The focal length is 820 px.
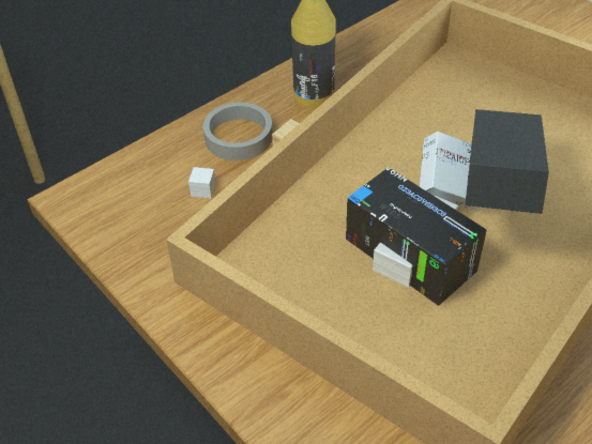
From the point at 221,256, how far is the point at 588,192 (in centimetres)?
46.1

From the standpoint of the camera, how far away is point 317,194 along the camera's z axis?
1031 mm

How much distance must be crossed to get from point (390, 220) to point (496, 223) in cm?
16.6

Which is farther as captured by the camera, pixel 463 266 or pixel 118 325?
pixel 118 325

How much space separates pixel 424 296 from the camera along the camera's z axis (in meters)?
0.92

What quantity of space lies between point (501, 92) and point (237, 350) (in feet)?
1.82

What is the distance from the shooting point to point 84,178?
1.06 metres

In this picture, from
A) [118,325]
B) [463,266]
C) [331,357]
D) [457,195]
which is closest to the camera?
[331,357]

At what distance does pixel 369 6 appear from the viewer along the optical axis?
2.54 meters

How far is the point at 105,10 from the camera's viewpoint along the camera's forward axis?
8.422ft

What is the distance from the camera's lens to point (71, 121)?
7.223ft

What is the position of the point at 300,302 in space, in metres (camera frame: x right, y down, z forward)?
(0.005, 0.090, 0.917)

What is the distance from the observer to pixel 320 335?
80.1 cm

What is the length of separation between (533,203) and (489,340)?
0.15 m

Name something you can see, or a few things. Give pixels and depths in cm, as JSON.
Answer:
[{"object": "box", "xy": [507, 162], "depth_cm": 84.1}, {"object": "block", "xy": [201, 182], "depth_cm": 101.6}]

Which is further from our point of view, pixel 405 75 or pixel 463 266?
pixel 405 75

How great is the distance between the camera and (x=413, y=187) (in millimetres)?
933

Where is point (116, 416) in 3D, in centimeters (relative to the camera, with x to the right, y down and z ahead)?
(-35.0, 37.9, 159.4)
